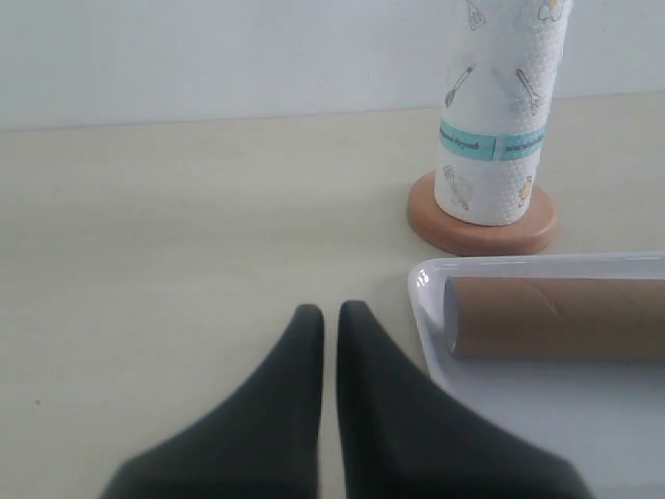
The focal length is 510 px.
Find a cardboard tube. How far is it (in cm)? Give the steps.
Pixel: (500, 317)
Endpoints: (554, 279), (554, 358)
Size in the image = 358 − 279 = 79 px
Real size ≈ 4.8 cm
Depth = focal length × real size ÷ size in the image = 510 × 4.8 ÷ 79 = 31.0 cm
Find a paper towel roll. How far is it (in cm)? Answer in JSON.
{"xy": [506, 42], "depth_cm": 33.4}
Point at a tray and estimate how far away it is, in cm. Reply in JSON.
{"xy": [596, 413], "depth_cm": 30.1}
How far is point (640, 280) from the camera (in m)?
0.320
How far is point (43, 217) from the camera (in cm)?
48.4
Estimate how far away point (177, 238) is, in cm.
45.2
